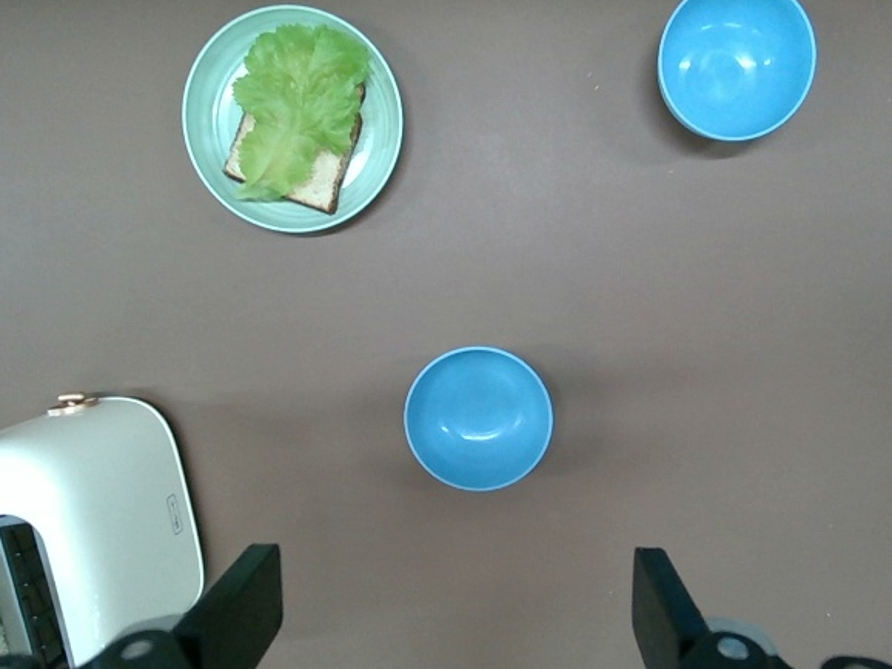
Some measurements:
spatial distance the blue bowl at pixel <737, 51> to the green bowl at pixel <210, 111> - 0.483 meters
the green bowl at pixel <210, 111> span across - 0.198 meters
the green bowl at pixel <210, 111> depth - 0.544 meters
